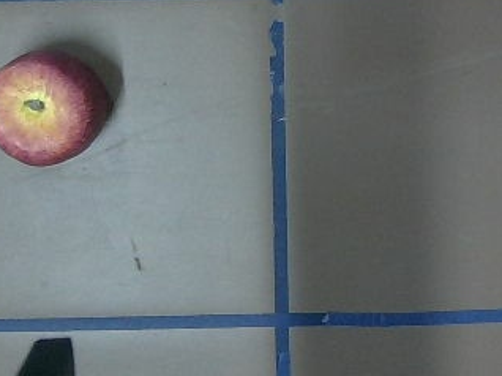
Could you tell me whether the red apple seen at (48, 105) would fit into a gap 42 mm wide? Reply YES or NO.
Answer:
NO
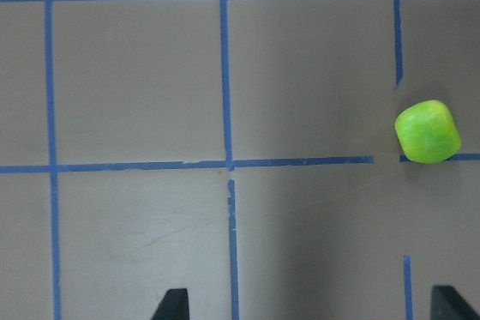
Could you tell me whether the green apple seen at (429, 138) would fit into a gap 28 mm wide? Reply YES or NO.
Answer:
NO
